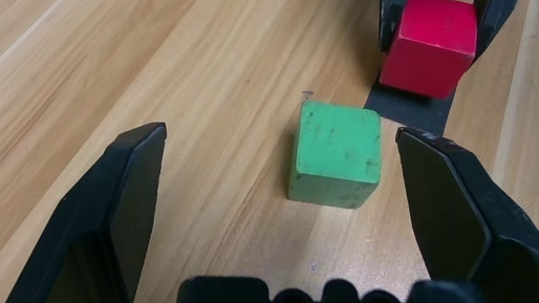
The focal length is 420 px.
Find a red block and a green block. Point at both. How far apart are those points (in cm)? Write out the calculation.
Red block: pixel (431, 43), depth: about 21.3 cm
Green block: pixel (338, 153), depth: about 19.6 cm
Offset across the image: about 7.6 cm
Depth offset = 21.3 - 19.6 = 1.7 cm
Distance = sqrt(offset across the image^2 + depth offset^2) = sqrt(7.6^2 + 1.7^2) = 7.8 cm
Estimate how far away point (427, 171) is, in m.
0.10
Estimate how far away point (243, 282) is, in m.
0.06
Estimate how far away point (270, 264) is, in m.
0.21
